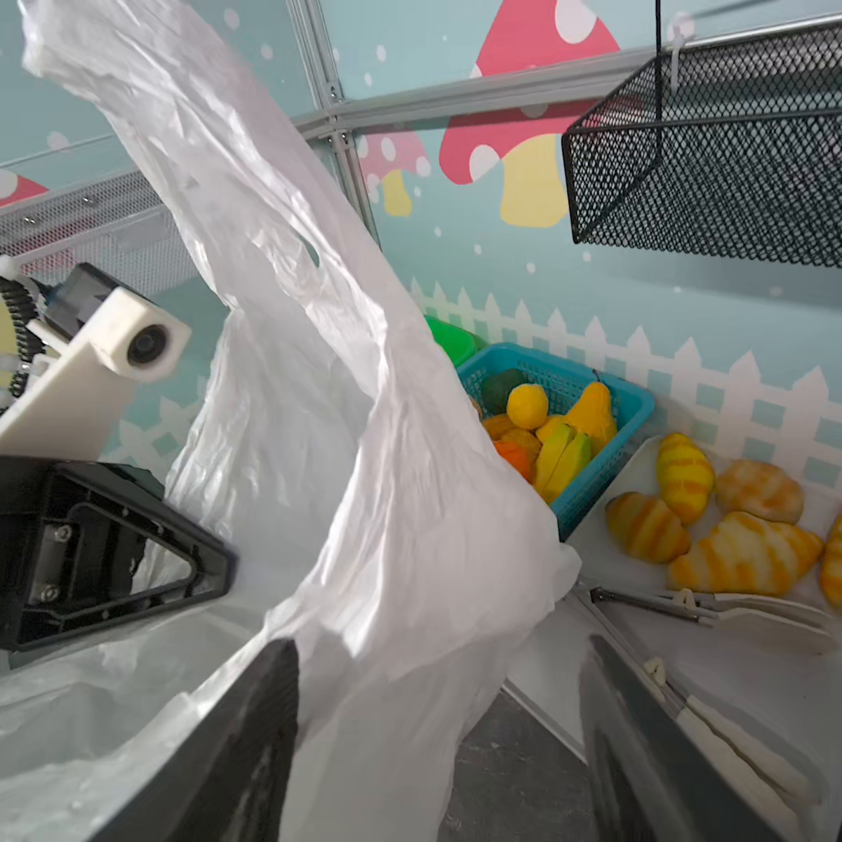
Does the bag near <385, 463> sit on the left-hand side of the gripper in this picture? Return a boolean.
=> true
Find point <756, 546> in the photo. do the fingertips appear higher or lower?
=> lower
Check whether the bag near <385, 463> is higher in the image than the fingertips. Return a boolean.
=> true
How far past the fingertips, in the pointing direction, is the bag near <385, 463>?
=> 3.1cm
